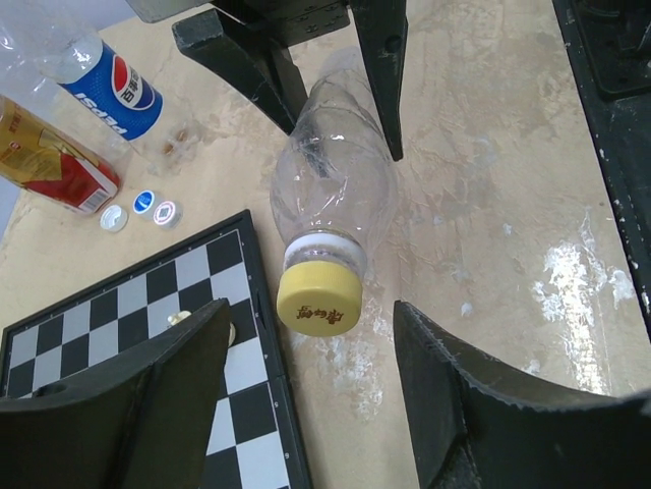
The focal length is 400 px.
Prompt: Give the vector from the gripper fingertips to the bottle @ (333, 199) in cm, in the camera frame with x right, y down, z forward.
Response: [0.9, -4.3, 0.4]

